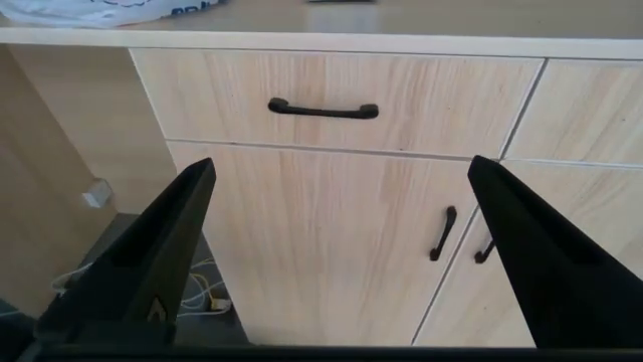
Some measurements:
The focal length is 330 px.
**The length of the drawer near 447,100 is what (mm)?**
Probably 447 mm.

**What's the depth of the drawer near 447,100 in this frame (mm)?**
It's 377 mm away.

